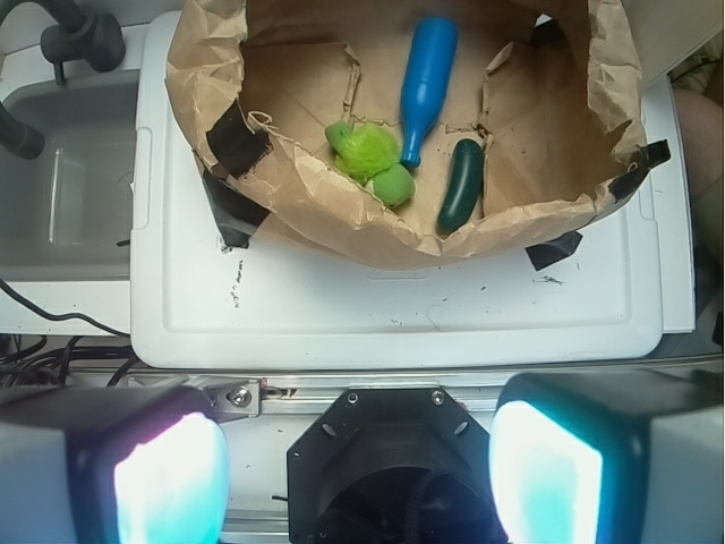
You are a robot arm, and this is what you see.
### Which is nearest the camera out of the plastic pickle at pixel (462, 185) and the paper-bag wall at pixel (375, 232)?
the paper-bag wall

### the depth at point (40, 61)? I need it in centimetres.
30.7 cm

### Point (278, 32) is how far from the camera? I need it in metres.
0.282 m

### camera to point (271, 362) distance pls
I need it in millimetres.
275 mm

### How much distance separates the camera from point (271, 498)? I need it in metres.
0.271 m

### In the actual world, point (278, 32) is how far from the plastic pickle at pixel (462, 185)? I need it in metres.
0.186 m

